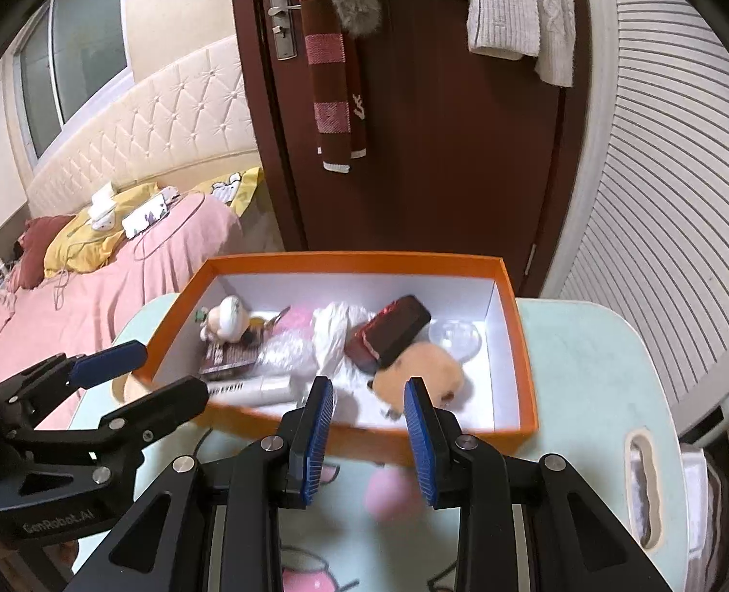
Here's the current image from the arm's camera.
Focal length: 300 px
**What's the range from the camera to the point at [216, 457], in centimeters? Just the number.**
17.1

**Identify the one closer to the camera: the point at [449, 546] or the point at [186, 110].**
point at [449, 546]

**Say the depth of the point at [274, 88]. I need it in centimeters. Just the number.**
56.5

**Tell me how far it is between the point at [216, 457] and the point at [186, 110]. I need it in centimeters. Just the number.**
85.3

**If I'm looking through this camera, how far away is the point at [483, 426], in centimeters? Just the number.**
17.0

